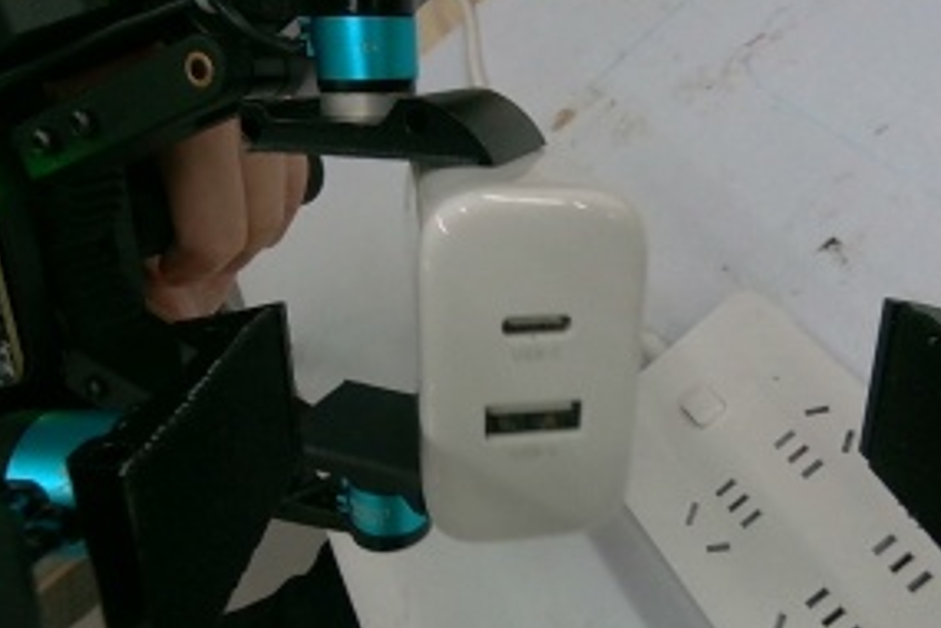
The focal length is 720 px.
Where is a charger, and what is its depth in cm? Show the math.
Pixel: (533, 355)
Opposite edges: (533, 186), (533, 537)
Apparent size = 537 - 186 = 351 px
Real size: about 4.6 cm
Distance from the camera = focal length * real size / apparent size = 720 * 4.6 / 351 = 9.4 cm
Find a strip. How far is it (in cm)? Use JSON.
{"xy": [780, 547], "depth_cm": 22.2}
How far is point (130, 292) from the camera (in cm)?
14.9
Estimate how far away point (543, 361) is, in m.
0.086
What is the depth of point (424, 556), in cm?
31.1
